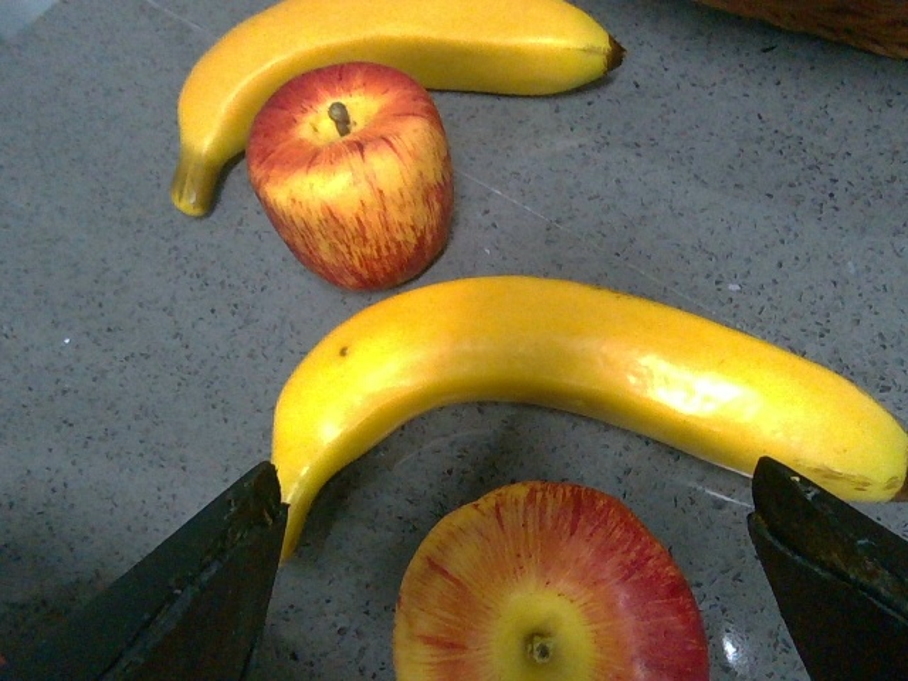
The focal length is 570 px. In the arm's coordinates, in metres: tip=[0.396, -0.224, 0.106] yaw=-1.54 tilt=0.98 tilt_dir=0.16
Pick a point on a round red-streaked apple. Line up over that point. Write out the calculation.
Round red-streaked apple: at (551, 596)
Spot straight below the gripper: (512, 494)
Gap right in the image ≈ 0.006 m
Gap up in the image ≈ -0.020 m
Image right, in the arm's axes = (cos(yaw), sin(yaw)) = (cos(-1.54), sin(-1.54)) = (0.031, -1.000)
Image up, in the arm's axes = (-sin(yaw), cos(yaw)) = (1.000, 0.031)
Move = gap right × image right + gap up × image up = 0.006 × (0.031, -1.000) + (-0.020) × (1.000, 0.031) = (-0.020, -0.007) m
Goal = tip + move = (0.396, -0.224) + (-0.020, -0.007) = (0.376, -0.231) m
Distance to move = √((-0.020)² + (-0.007)²) = 0.021 m
Lined up before moving (within 0.02 m)? 0.021 ≥ 0.02, so no
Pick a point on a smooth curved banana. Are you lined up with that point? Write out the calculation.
Smooth curved banana: at (568, 362)
Spot straight below the gripper: (512, 494)
Gap right in the image ≈ 0.015 m
Gap up in the image ≈ 0.043 m
Image right, in the arm's axes = (cos(yaw), sin(yaw)) = (cos(-1.54), sin(-1.54)) = (0.031, -1.000)
Image up, in the arm's axes = (-sin(yaw), cos(yaw)) = (1.000, 0.031)
Move = gap right × image right + gap up × image up = 0.015 × (0.031, -1.000) + 0.043 × (1.000, 0.031) = (0.043, -0.014) m
Goal = tip + move = (0.396, -0.224) + (0.043, -0.014) = (0.439, -0.238) m
Distance to move = √(0.043² + (-0.014)²) = 0.045 m
Lined up (within 0.02 m)? 0.045 ≥ 0.02, so no
